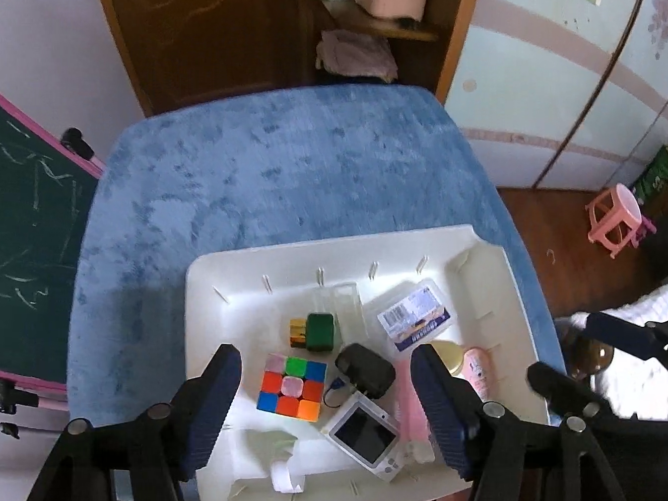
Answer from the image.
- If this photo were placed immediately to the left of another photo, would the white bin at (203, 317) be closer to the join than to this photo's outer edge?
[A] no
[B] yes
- A
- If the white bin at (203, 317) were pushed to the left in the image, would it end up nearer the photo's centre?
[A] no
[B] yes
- A
